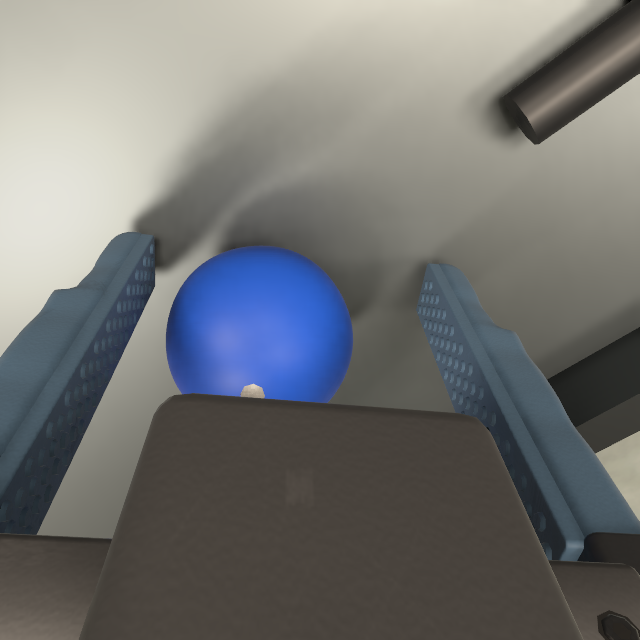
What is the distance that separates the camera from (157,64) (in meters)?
0.142

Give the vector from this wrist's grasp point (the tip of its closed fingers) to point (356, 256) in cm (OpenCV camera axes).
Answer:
(2.0, -0.6, 0.4)

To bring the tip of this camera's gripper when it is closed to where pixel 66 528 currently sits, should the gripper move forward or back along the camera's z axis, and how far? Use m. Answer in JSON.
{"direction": "forward", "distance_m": 0.060}

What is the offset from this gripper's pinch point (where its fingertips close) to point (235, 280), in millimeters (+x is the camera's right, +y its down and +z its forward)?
(-12, 4, -33)

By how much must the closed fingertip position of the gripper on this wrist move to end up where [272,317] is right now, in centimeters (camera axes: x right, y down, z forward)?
(-0.3, 1.3, -3.6)

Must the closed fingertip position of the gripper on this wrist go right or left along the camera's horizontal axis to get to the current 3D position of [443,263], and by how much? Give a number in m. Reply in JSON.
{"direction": "right", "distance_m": 0.047}

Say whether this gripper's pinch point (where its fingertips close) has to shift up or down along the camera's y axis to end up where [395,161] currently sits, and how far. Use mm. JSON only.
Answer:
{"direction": "up", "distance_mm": 31}

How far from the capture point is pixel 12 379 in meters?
0.097

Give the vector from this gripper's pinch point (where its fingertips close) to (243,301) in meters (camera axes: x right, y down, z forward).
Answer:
(-0.010, 0.010, -0.036)

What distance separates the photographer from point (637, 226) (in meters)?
0.170

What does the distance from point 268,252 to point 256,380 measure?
34mm

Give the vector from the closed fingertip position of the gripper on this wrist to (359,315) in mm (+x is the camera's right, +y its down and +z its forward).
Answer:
(22, 12, 14)

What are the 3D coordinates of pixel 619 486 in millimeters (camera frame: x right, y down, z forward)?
(810, 450, 1498)

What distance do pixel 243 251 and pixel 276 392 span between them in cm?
3.8

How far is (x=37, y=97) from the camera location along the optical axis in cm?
14.5

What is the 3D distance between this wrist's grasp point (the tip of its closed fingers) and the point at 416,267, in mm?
40

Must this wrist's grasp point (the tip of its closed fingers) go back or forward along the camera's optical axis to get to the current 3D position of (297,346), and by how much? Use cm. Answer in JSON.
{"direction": "back", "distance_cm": 3.6}

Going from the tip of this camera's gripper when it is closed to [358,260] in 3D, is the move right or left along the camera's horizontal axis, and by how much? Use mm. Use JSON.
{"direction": "right", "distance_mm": 21}

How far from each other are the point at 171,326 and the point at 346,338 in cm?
4.5

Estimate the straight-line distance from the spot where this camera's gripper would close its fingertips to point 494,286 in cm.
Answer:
6.6
